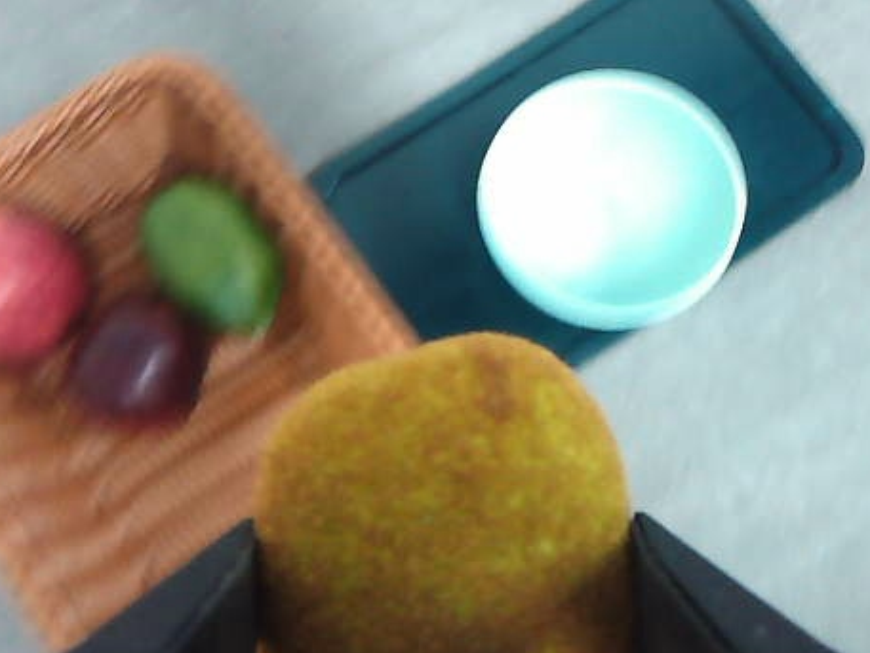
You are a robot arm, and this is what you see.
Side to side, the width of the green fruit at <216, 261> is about 5 cm.
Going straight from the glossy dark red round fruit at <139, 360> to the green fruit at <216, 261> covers 5 cm.
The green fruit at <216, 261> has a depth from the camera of 39 cm.
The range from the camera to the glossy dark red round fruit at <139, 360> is 38 cm.
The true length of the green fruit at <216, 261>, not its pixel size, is 8 cm.
